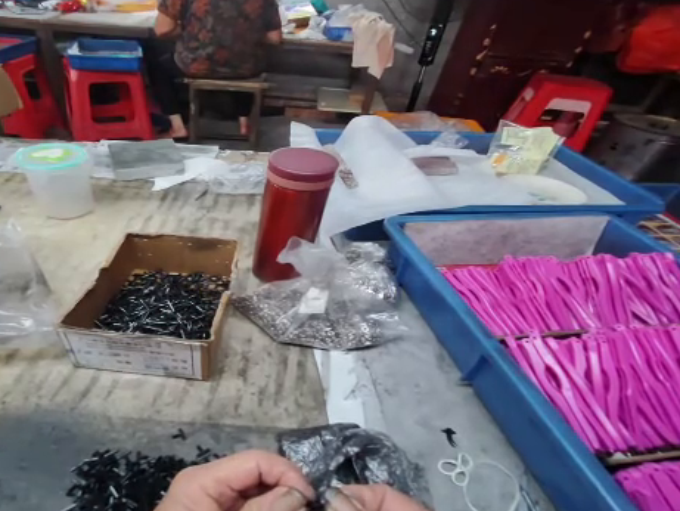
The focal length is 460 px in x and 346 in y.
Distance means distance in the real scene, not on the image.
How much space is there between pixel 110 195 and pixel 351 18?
1912mm

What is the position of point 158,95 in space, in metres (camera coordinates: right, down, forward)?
(-0.984, -1.153, 2.290)

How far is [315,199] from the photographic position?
1.365 feet

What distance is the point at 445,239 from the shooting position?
0.554 m

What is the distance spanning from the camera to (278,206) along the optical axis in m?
0.414

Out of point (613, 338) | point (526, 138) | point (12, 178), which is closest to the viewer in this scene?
point (613, 338)

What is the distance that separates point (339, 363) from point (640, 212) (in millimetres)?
504

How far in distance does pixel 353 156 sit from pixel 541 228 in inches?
10.76

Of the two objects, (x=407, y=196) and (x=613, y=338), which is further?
(x=407, y=196)

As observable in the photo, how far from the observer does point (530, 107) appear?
2329mm

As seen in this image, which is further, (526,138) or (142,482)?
(526,138)

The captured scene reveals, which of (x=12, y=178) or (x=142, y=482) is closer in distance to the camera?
(x=142, y=482)

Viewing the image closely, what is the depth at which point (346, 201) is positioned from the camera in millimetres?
546

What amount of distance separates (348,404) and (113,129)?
7.475 feet

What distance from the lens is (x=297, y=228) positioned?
17.29 inches

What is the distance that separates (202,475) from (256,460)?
0.093 feet

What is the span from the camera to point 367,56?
2.053 m

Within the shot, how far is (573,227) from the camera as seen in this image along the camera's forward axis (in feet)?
1.964

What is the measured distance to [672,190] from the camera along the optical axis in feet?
3.449

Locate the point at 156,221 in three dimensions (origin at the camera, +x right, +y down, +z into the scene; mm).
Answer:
(-240, -60, 565)

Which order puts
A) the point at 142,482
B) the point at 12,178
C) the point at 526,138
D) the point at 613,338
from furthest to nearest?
1. the point at 526,138
2. the point at 12,178
3. the point at 613,338
4. the point at 142,482

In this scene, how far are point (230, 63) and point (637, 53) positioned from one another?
1.723 metres

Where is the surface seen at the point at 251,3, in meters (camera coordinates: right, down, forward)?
(-0.316, -1.199, 1.535)
